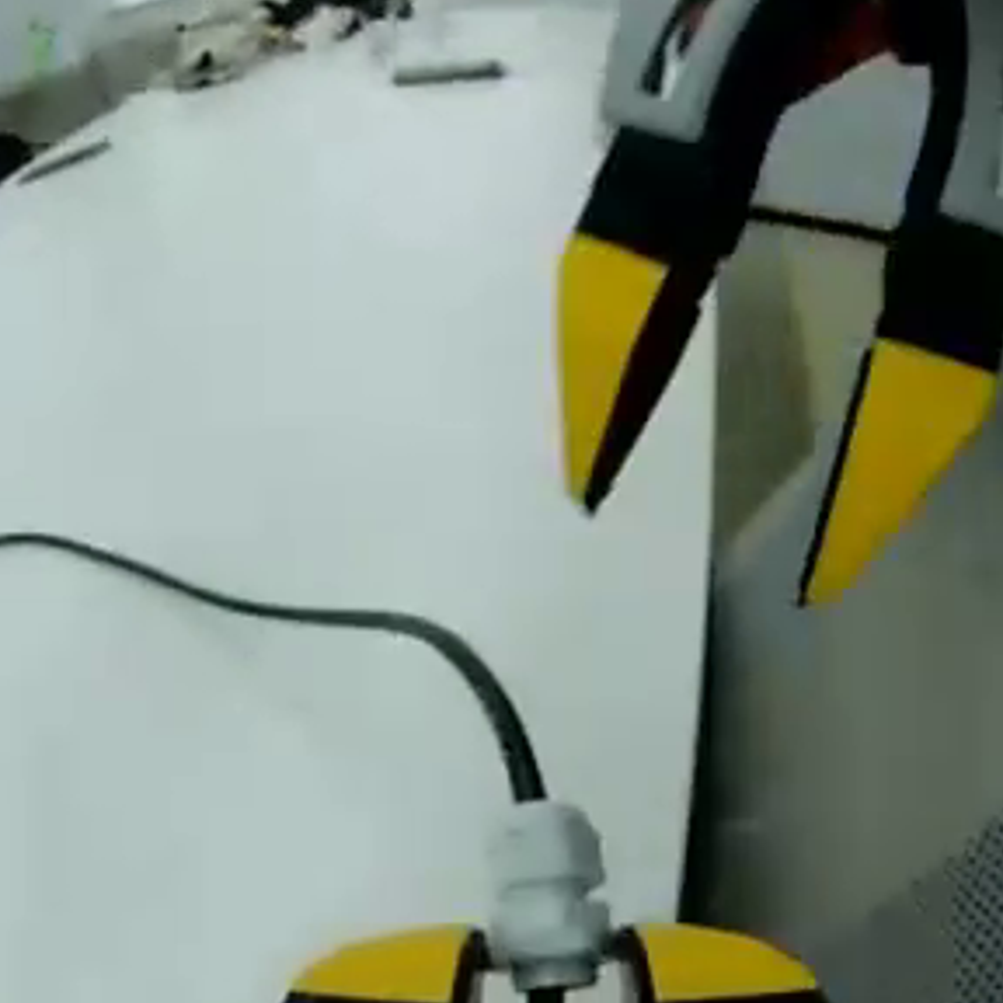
### What's the camera depth reading for the gland @ (545, 882)?
11.0 cm

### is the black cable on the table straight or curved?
Curved

### How wide does the gland @ (545, 882) measure?
1.7 cm

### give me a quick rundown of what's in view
A white table fills most of the view, with a dark cable running across it into a grey fitting between the yellow-tipped jaws at the bottom edge. Another gripper with yellow and black fingers reaches in from the upper right. Some blurry clutter sits at the far end of the table.

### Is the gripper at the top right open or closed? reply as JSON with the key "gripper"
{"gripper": "open"}

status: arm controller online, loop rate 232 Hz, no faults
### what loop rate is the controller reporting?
The controller is reporting a loop rate of 232 Hz.

